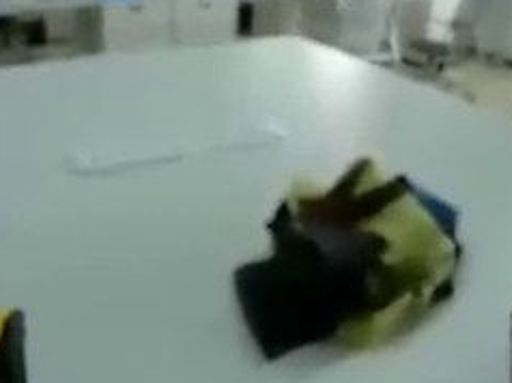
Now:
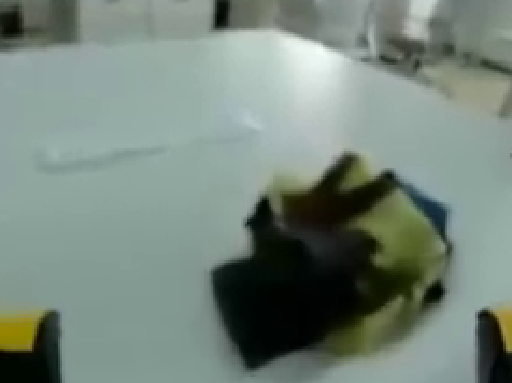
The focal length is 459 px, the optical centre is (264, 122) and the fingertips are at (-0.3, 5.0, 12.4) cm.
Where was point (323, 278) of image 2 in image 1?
[334, 275]
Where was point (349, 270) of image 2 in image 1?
[359, 267]
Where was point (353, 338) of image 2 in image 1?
[363, 333]
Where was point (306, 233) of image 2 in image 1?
[321, 233]
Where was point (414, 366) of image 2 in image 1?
[424, 360]
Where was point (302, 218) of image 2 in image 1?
[320, 219]
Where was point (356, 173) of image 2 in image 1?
[368, 177]
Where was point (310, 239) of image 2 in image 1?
[323, 240]
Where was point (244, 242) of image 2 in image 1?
[265, 243]
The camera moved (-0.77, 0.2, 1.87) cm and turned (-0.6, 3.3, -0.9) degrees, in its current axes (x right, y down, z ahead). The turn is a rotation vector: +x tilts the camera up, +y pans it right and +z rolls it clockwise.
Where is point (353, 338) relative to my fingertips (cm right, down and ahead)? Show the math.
Match in image 1: (363, 333)
Lens distortion: too large to triangulate
Depth ≈ 27.7 cm
Right of the camera ≈ 6.0 cm
Down from the camera ≈ 14.4 cm
From the fingertips = (right, down, depth) - fingertips = (6.0, 14.4, 27.7) - (-0.3, 5.0, 12.4) = (6.3, 9.4, 15.3) cm
Between the fingers? no
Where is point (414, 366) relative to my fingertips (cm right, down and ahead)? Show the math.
Match in image 1: (424, 360)
Lens distortion: significant, but it mostly cancels in the depth
Corrected for the turn = (424, 360) rotated by (0.6, -3.3, 0.9) degrees = (391, 352)
Shift in x = 391 - 414 = -23 px
Pixels from centre = 391 - 264 = 127 px
Depth = (focal length × move right - pixels from centre × move ahead) / shift = (459 × (-0.77) - 127 × 1.87) / (-23) = (-353.43 - 237.49) / (-23) = -590.92 / (-23) = 25.7 cm
Right of the camera ≈ 9.8 cm
Down from the camera ≈ 15.9 cm
From the fingertips = (right, down, depth) - fingertips = (9.8, 15.9, 25.7) - (-0.3, 5.0, 12.4) = (10.1, 10.9, 13.3) cm
Between the fingers? no
